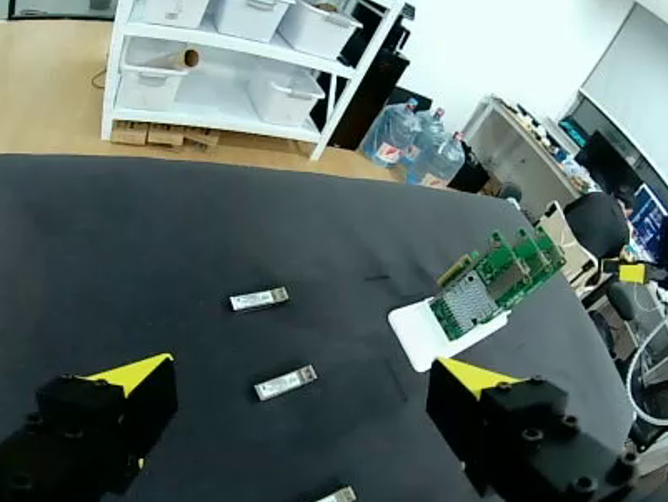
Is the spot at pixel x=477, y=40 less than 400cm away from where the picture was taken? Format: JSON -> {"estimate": true}
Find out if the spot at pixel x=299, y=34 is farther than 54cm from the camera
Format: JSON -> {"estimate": true}
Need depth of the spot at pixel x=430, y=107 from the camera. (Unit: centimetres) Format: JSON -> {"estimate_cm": 259.9}
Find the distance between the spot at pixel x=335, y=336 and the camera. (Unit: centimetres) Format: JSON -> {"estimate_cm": 34.8}
